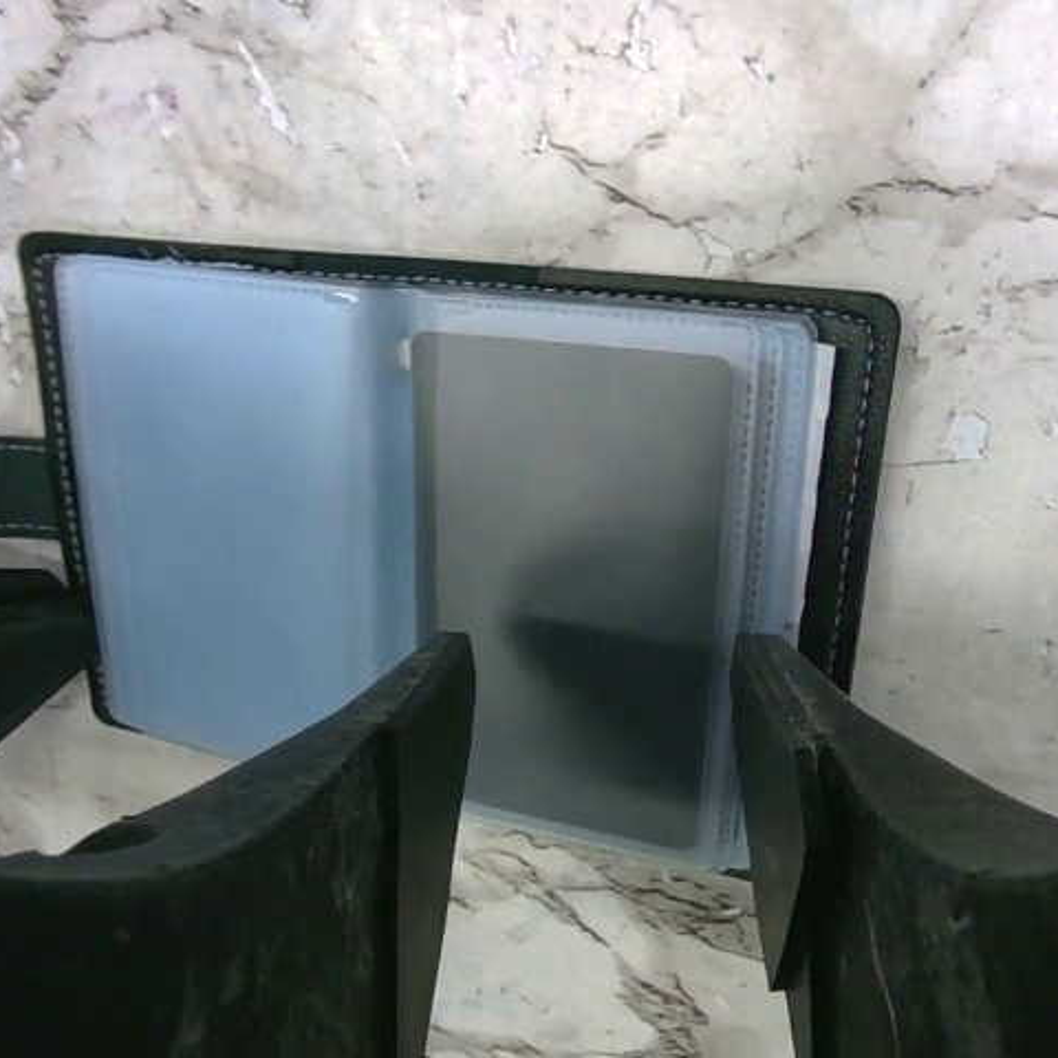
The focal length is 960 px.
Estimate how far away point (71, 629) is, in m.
0.193
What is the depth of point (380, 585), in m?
0.170
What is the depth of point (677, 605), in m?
0.158
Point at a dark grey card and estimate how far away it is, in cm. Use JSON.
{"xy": [574, 435], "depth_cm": 15.5}
